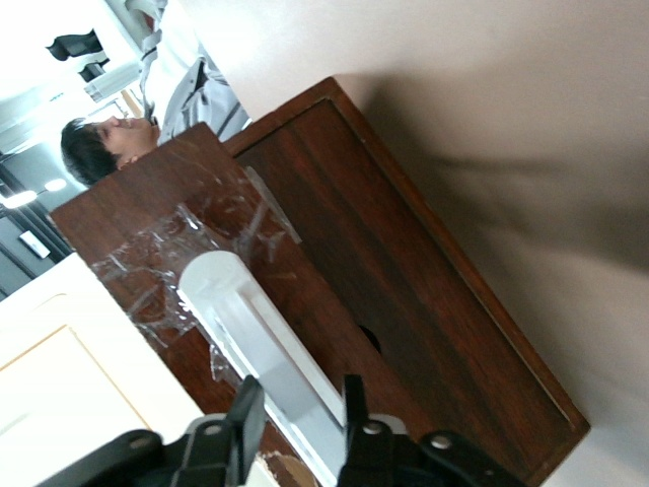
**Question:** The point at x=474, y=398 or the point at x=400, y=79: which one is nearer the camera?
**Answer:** the point at x=400, y=79

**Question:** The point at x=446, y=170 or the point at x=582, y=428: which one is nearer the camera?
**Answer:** the point at x=446, y=170

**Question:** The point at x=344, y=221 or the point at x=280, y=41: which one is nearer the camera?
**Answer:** the point at x=344, y=221

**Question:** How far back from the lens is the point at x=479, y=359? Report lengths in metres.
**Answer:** about 0.32 m

